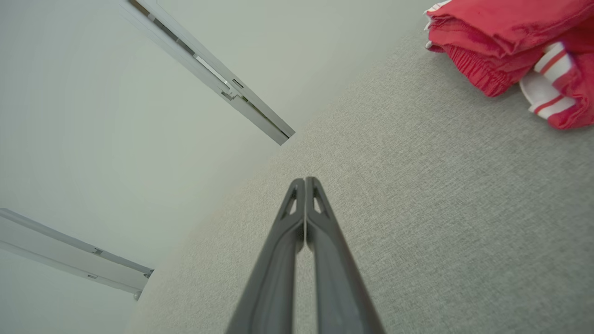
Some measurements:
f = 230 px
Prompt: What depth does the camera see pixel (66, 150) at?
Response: 76.2 cm.

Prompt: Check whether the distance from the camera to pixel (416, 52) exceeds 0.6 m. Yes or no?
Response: No.

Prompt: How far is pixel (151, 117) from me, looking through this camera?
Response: 72.8 cm.

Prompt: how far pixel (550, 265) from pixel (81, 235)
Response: 143.7 cm.

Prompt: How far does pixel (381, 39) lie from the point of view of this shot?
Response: 65.4 cm.

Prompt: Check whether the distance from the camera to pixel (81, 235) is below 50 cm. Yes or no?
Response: No.

